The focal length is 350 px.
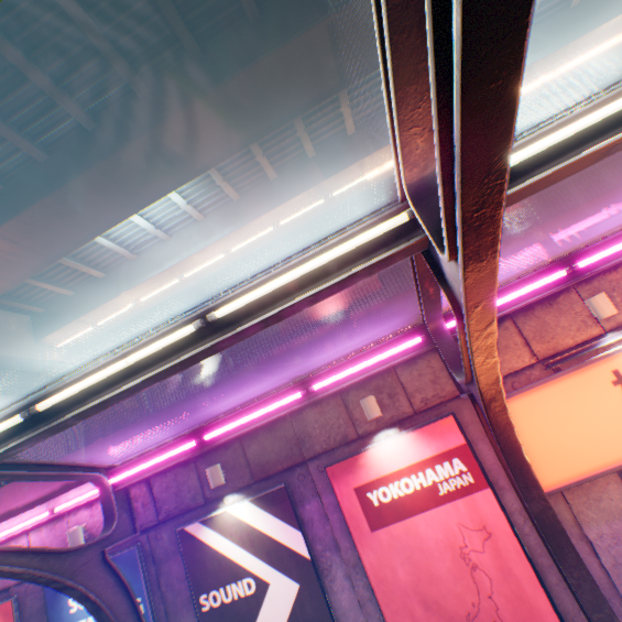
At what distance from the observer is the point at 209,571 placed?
6.99m

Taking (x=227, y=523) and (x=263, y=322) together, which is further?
(x=227, y=523)

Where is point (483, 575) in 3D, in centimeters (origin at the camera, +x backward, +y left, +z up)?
(-576, -290, -443)

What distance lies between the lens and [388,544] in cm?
625

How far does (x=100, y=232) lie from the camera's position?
38.9ft

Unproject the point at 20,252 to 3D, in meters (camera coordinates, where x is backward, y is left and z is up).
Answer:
(-11.27, 9.20, 1.83)

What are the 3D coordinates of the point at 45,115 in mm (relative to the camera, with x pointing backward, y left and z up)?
(-9612, 7088, 5223)

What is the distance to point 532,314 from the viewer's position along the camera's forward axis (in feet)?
21.6

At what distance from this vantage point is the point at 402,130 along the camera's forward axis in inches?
101

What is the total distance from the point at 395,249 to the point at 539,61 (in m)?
14.6

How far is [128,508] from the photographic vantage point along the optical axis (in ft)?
23.4

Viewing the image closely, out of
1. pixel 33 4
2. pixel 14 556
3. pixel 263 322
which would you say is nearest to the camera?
pixel 263 322

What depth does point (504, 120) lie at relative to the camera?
170 centimetres

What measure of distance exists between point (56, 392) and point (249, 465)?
4348 millimetres

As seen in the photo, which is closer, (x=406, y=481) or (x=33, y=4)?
(x=406, y=481)

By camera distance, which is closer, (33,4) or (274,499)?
(274,499)

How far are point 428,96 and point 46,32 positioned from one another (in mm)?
10323

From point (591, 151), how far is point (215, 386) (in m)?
7.49

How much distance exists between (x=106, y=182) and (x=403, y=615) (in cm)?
1243

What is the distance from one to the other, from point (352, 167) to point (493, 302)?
12186mm

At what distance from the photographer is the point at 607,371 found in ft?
19.2

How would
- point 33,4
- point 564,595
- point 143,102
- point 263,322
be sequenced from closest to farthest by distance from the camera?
point 263,322
point 564,595
point 33,4
point 143,102

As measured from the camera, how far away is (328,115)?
13.2 metres
